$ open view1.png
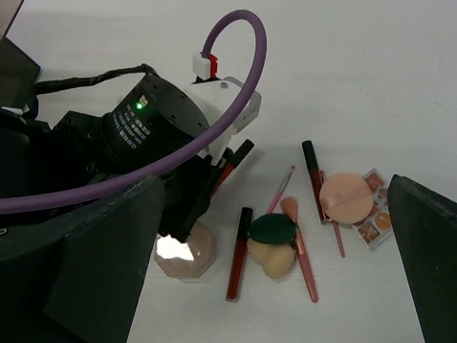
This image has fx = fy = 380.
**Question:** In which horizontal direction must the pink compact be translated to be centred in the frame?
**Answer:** left

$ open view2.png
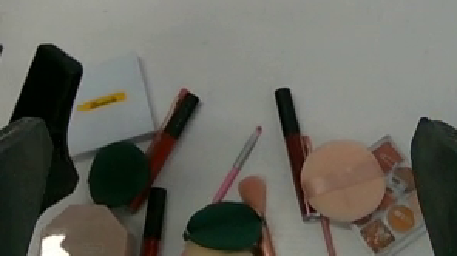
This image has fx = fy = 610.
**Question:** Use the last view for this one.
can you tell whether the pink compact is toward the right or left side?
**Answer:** right

